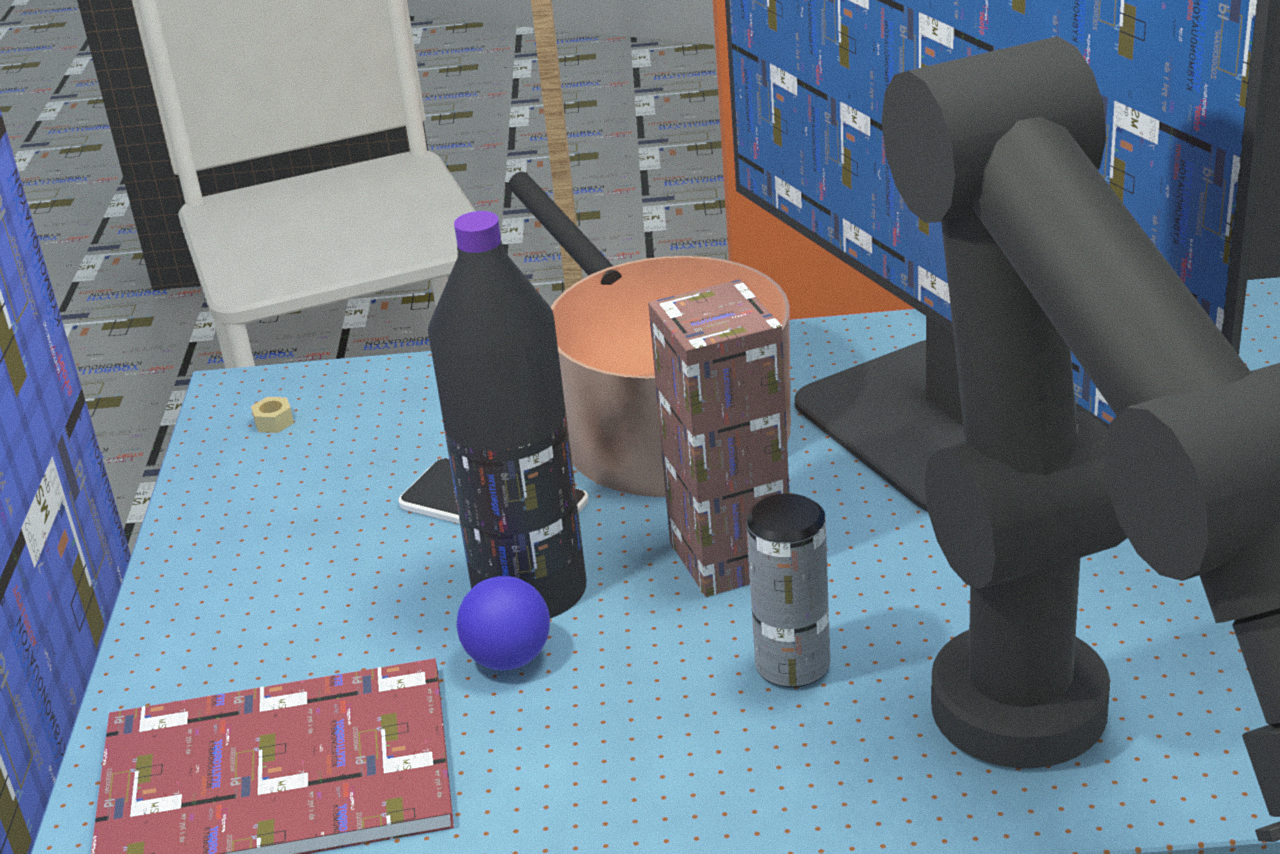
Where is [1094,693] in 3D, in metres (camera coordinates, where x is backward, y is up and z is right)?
(-1.190, -0.174, 0.296)

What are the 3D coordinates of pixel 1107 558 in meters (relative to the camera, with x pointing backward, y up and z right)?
(-1.362, -0.098, 0.349)

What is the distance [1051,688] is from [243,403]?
806 millimetres

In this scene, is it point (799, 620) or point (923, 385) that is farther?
point (923, 385)

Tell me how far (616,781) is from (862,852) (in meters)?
0.172

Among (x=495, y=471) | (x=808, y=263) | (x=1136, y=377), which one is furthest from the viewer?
(x=808, y=263)

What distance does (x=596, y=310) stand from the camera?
61.98 inches

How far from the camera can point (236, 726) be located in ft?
4.146

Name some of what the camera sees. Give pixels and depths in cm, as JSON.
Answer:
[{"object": "nut", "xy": [272, 414], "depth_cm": 159.9}, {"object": "ball", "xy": [503, 623], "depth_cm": 127.0}]

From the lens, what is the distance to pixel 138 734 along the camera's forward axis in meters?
1.265

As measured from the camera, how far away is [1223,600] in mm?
890

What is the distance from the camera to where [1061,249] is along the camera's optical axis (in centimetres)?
96.7

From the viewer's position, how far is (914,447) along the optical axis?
148.8cm

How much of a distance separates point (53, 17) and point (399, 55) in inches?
103.54

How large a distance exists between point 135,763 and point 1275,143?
1.980 metres

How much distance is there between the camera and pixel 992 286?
105.6cm

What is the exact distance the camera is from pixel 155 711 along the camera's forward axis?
4.212 ft

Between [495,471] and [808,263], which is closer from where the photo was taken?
[495,471]
